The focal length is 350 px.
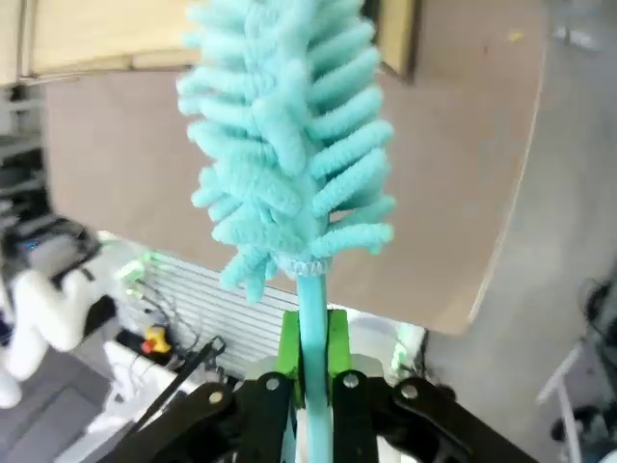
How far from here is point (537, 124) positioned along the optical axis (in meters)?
1.098

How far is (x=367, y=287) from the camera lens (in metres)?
0.639

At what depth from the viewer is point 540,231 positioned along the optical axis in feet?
4.076

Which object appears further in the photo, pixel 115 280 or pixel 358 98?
pixel 115 280

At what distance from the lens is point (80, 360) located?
324.0 centimetres

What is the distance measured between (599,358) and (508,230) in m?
0.810

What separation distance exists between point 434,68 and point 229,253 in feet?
1.711

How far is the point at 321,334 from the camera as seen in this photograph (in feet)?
0.390

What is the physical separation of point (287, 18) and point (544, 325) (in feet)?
5.848

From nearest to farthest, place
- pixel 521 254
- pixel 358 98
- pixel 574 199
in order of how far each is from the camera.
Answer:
pixel 358 98
pixel 574 199
pixel 521 254

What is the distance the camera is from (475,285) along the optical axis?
564mm

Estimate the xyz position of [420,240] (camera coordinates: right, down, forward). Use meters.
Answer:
(0.189, 0.005, 0.570)

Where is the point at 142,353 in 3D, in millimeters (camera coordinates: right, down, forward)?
(-599, 416, 1114)

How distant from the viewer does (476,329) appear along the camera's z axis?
1.508 meters

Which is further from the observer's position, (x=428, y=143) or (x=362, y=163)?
(x=428, y=143)

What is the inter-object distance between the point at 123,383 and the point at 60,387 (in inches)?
119.81

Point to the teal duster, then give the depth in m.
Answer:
[289,146], 0.096 m

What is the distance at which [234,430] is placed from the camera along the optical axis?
0.302 feet
